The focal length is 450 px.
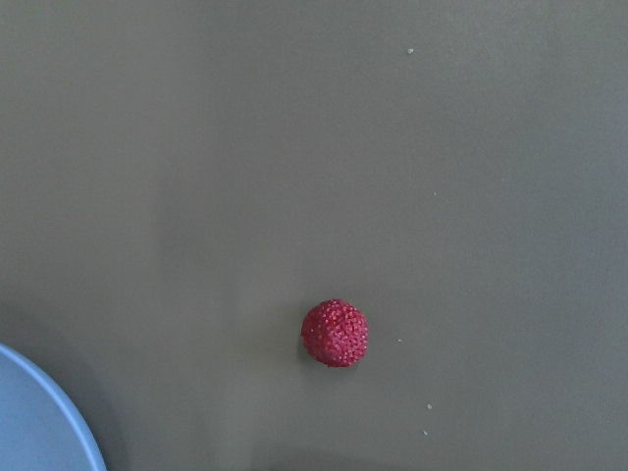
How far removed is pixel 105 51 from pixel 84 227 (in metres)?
0.10

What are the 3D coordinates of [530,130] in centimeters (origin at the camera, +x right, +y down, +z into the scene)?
(10.2, -4.9, 21.5)

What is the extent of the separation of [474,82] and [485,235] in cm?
7.4

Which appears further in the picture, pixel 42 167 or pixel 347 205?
pixel 42 167

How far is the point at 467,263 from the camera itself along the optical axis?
0.22m

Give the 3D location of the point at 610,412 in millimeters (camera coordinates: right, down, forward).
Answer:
(136, 82, 208)

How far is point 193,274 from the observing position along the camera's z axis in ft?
0.79

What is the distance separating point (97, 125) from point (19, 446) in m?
0.19

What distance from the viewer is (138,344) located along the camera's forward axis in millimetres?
247

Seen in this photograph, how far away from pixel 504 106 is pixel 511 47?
2.8 cm

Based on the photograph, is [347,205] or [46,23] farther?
[46,23]

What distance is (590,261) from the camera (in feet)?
0.69

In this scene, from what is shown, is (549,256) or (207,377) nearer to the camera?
(549,256)

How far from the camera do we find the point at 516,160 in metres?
0.22

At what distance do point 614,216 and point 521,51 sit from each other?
0.291 feet

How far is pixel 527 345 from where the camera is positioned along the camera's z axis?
0.21m

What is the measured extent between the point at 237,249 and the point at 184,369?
0.231 feet

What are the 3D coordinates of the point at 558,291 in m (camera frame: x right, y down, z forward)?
(0.114, 0.027, 0.212)

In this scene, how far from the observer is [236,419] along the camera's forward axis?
0.24m

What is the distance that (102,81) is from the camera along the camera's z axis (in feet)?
0.83

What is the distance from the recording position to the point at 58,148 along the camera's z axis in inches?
10.08
